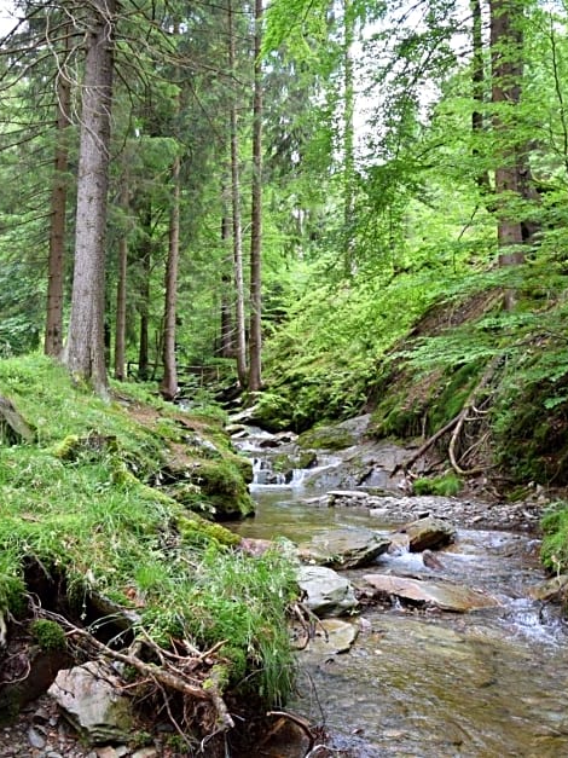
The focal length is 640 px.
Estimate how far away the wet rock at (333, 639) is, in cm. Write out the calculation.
Endpoints: (312, 636), (357, 636)
Actual size ≈ 34.0 cm
Size in the image = 357 − 312 = 45 px
Depth = focal length × actual size / size in the image = 640 × 34.0 / 45 = 483.6 cm
